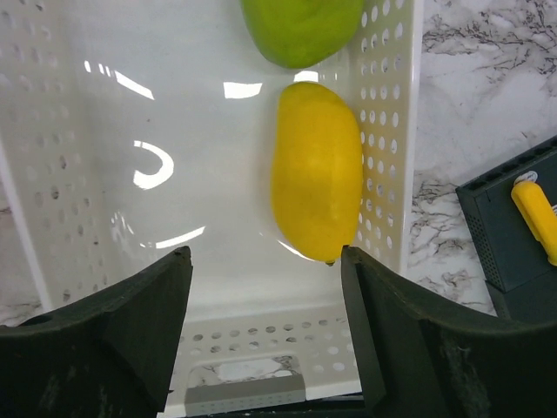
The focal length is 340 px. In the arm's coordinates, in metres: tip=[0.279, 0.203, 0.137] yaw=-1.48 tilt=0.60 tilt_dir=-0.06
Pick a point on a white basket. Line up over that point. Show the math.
White basket: at (137, 104)
Where the gripper would land: (258, 195)
Offset right in the picture: about -0.081 m
Offset up in the picture: about 0.068 m
Picture right, in the arm's axes = (cos(yaw), sin(yaw)) = (cos(-1.48), sin(-1.48)) = (0.091, -0.996)
Picture up, in the arm's axes = (-sin(yaw), cos(yaw)) = (0.996, 0.091)
Move = offset right * picture right + offset up * picture up = -0.081 * (0.091, -0.996) + 0.068 * (0.996, 0.091) = (0.060, 0.087) m
Goal = tip + move = (0.279, 0.203) + (0.060, 0.087) = (0.339, 0.290) m
Length of the move = sqrt(0.060^2 + 0.087^2) = 0.106 m
Lined up already (within 0.02 m)? 0.106 >= 0.02, so no
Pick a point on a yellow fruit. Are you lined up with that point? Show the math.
Yellow fruit: at (316, 176)
Where the gripper would land: (258, 195)
Offset right in the picture: about 0.034 m
Offset up in the picture: about 0.022 m
Picture right, in the arm's axes = (cos(yaw), sin(yaw)) = (cos(-1.48), sin(-1.48)) = (0.091, -0.996)
Picture up, in the arm's axes = (-sin(yaw), cos(yaw)) = (0.996, 0.091)
Move = offset right * picture right + offset up * picture up = 0.034 * (0.091, -0.996) + 0.022 * (0.996, 0.091) = (0.025, -0.032) m
Goal = tip + move = (0.279, 0.203) + (0.025, -0.032) = (0.304, 0.171) m
Length of the move = sqrt(0.025^2 + (-0.032)^2) = 0.041 m
Lined up (within 0.02 m)? 0.041 >= 0.02, so no
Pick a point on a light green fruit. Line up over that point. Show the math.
Light green fruit: at (294, 32)
Where the gripper would land: (258, 195)
Offset right in the picture: about 0.020 m
Offset up in the picture: about 0.102 m
Picture right, in the arm's axes = (cos(yaw), sin(yaw)) = (cos(-1.48), sin(-1.48)) = (0.091, -0.996)
Picture up, in the arm's axes = (-sin(yaw), cos(yaw)) = (0.996, 0.091)
Move = offset right * picture right + offset up * picture up = 0.020 * (0.091, -0.996) + 0.102 * (0.996, 0.091) = (0.103, -0.011) m
Goal = tip + move = (0.279, 0.203) + (0.103, -0.011) = (0.382, 0.192) m
Length of the move = sqrt(0.103^2 + (-0.011)^2) = 0.104 m
Lined up already (within 0.02 m)? 0.104 >= 0.02, so no
